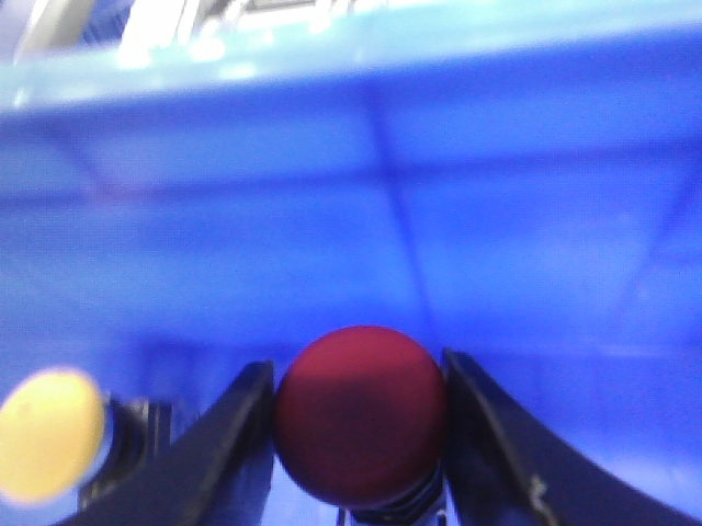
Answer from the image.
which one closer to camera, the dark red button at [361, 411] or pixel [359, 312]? dark red button at [361, 411]
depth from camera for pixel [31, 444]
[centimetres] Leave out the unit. 16.5
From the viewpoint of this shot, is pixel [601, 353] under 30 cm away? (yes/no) yes
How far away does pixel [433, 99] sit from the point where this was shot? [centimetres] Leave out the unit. 10.2
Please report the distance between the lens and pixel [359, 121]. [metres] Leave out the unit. 0.108
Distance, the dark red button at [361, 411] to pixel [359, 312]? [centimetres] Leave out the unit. 9.7
